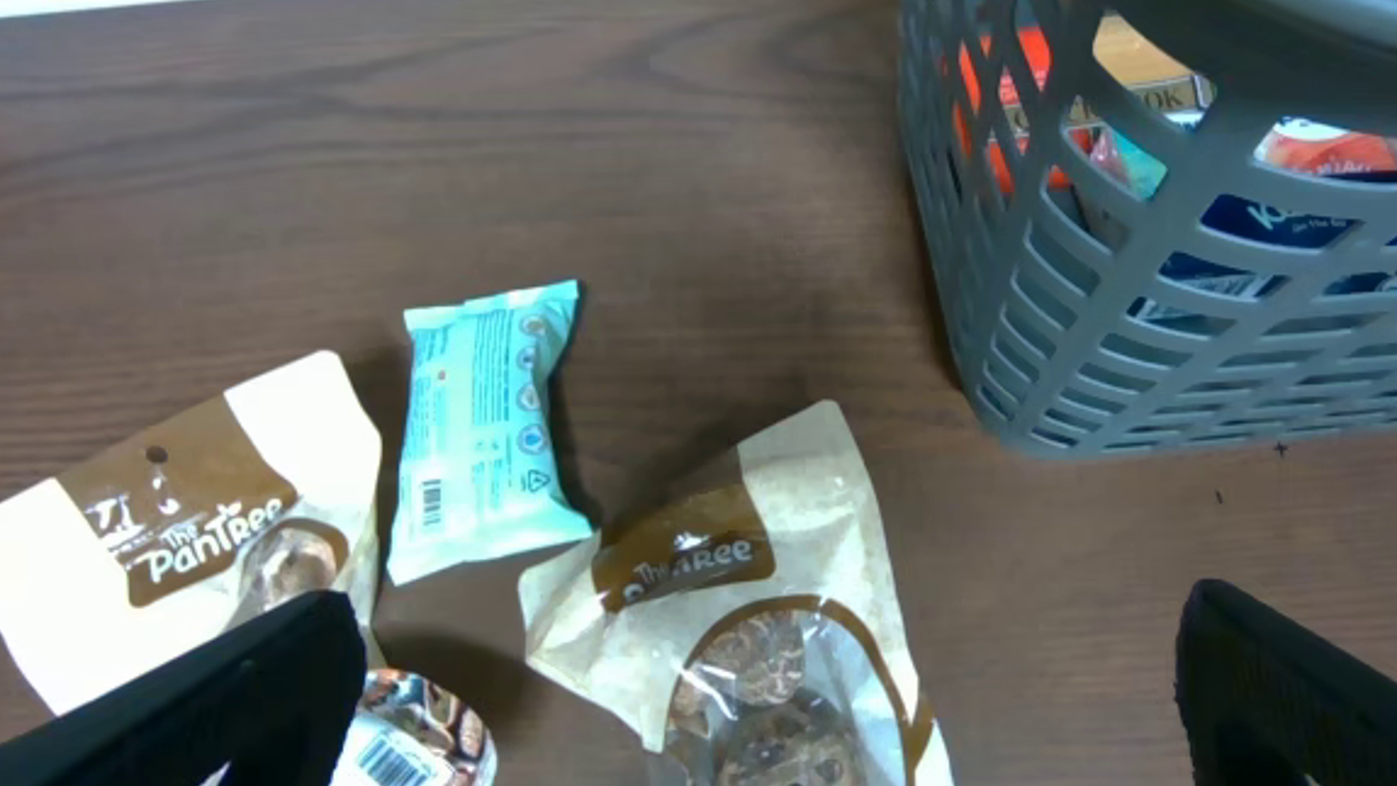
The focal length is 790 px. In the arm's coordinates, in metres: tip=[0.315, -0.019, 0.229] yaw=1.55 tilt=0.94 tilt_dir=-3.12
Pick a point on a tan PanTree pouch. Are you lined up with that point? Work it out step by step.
Tan PanTree pouch: at (714, 616)
Spot straight below the gripper: (755, 724)
Gap right in the picture ~ -0.015 m
Gap up in the picture ~ 0.035 m
Picture right, in the arm's axes = (cos(yaw), sin(yaw)) = (cos(1.55), sin(1.55)) = (0.021, 1.000)
Picture up, in the arm's axes = (-sin(yaw), cos(yaw)) = (-1.000, 0.021)
Move = gap right * picture right + gap up * picture up = -0.015 * (0.021, 1.000) + 0.035 * (-1.000, 0.021) = (-0.035, -0.014) m
Goal = tip + move = (0.315, -0.019) + (-0.035, -0.014) = (0.280, -0.033) m
Distance to move = sqrt((-0.035)**2 + (-0.014)**2) = 0.038 m
Lined up (within 0.02 m)? 0.038 >= 0.02, so no
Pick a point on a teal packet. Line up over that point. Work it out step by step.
Teal packet: at (480, 502)
Spot straight below the gripper: (755, 724)
Gap right in the picture ~ -0.113 m
Gap up in the picture ~ 0.082 m
Picture right, in the arm's axes = (cos(yaw), sin(yaw)) = (cos(1.55), sin(1.55)) = (0.021, 1.000)
Picture up, in the arm's axes = (-sin(yaw), cos(yaw)) = (-1.000, 0.021)
Move = gap right * picture right + gap up * picture up = -0.113 * (0.021, 1.000) + 0.082 * (-1.000, 0.021) = (-0.084, -0.111) m
Goal = tip + move = (0.315, -0.019) + (-0.084, -0.111) = (0.231, -0.130) m
Distance to move = sqrt((-0.084)**2 + (-0.111)**2) = 0.139 m
Already lined up (within 0.02 m)? 0.139 >= 0.02, so no
